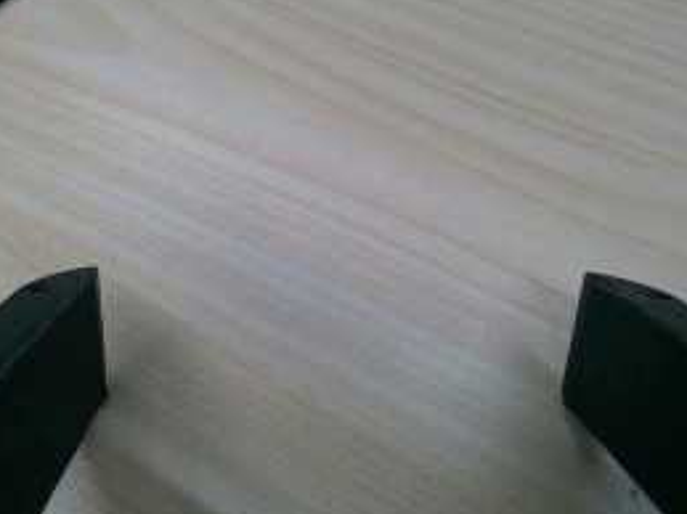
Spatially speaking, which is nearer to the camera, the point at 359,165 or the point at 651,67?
the point at 359,165

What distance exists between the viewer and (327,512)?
94mm

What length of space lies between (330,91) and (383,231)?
0.131 feet

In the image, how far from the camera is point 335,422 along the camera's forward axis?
10.1cm

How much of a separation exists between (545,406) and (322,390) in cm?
3.9

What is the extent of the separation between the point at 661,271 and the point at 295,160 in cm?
7.8

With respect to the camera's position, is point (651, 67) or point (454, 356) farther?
point (651, 67)

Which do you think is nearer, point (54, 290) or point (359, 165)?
point (54, 290)

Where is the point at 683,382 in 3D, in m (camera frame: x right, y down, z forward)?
(0.040, 0.015, 0.072)

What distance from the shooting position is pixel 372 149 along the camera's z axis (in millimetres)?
130

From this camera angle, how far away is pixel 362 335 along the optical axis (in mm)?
109

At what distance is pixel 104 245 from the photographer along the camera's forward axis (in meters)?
0.112

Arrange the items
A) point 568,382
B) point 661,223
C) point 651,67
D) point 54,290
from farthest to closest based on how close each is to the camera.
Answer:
point 651,67 → point 661,223 → point 568,382 → point 54,290

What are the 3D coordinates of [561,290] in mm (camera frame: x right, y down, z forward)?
(42, 6, 118)

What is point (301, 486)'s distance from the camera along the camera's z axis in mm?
95

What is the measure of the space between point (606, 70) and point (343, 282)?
8.9 centimetres

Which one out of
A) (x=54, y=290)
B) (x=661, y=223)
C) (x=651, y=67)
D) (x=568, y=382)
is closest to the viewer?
(x=54, y=290)

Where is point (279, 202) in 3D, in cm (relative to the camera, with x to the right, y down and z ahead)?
(-1.4, -1.1, 12.1)

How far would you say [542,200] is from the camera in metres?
0.128

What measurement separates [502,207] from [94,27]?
10.9 cm

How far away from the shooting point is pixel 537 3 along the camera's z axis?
15.9 cm

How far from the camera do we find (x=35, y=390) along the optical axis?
2.49 inches

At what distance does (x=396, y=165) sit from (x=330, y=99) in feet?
0.078
